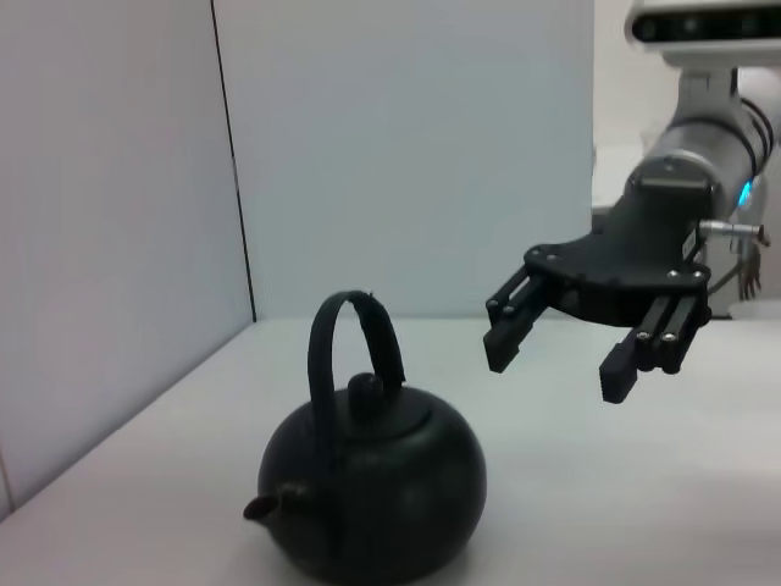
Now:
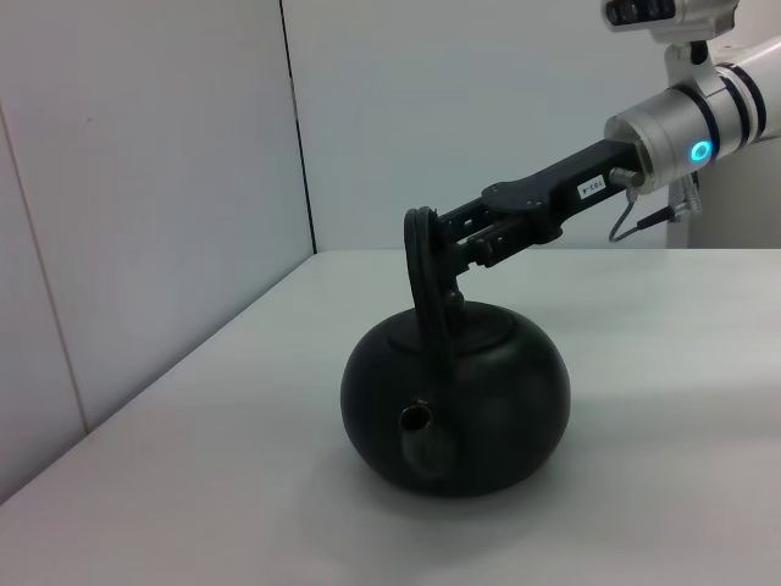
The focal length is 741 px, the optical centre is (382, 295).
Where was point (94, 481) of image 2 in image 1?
[17, 561]
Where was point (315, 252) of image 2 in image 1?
[255, 320]
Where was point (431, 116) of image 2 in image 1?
[368, 191]
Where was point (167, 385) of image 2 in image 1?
[97, 459]
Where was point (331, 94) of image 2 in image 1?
[271, 168]
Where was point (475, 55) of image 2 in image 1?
[409, 136]
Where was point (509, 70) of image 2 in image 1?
[441, 150]
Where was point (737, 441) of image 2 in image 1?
[649, 510]
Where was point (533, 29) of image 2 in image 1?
[463, 114]
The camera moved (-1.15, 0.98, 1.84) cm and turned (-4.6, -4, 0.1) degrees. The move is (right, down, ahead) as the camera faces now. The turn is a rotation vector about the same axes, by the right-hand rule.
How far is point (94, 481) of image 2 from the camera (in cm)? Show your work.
Match in image 1: (17, 561)
Lens distortion: small
Without the rotation = (17, 561) rotated by (4.6, 4, -0.1) degrees = (88, 489)
Parallax in y = 489 - 481 = 8 px, too small to triangulate
Depth by eye ~ 48.4 cm
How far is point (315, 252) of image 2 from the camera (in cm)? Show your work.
Match in image 1: (255, 320)
Lens distortion: small
Without the rotation = (255, 320) rotated by (4.6, 4, -0.1) degrees = (308, 261)
Parallax in y = 261 - 252 = 9 px, too small to triangulate
Depth by eye ~ 91.8 cm
